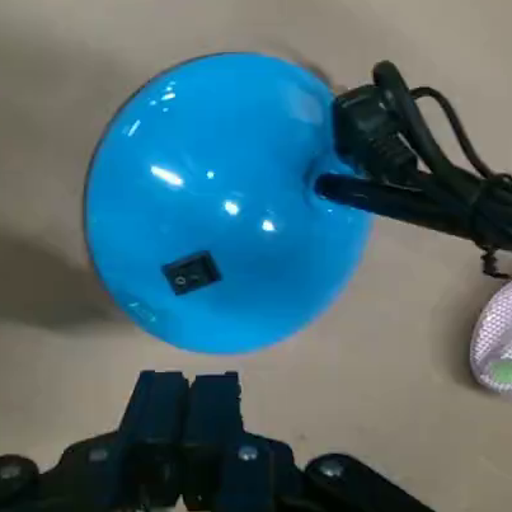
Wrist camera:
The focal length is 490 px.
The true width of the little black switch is 1.4 cm.
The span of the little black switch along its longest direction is 2.0 cm.
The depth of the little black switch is 19.4 cm.
